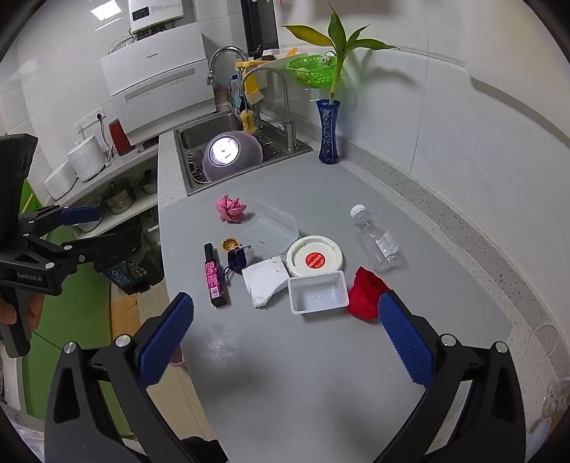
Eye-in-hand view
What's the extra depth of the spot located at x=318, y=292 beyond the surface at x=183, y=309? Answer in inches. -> The spot located at x=318, y=292 is farther by 9 inches.
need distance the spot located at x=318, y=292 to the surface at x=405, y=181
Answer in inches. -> Roughly 13 inches.
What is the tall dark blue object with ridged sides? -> A vase
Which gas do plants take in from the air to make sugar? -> Carbon dioxide
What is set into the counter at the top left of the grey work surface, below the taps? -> A sink
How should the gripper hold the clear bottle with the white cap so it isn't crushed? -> Gently, around its body
